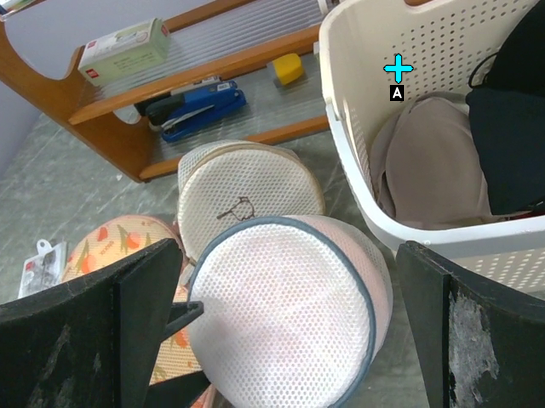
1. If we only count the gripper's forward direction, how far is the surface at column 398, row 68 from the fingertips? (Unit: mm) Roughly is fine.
292 millimeters
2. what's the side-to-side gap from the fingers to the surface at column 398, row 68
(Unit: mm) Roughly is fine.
Right: 111 millimeters
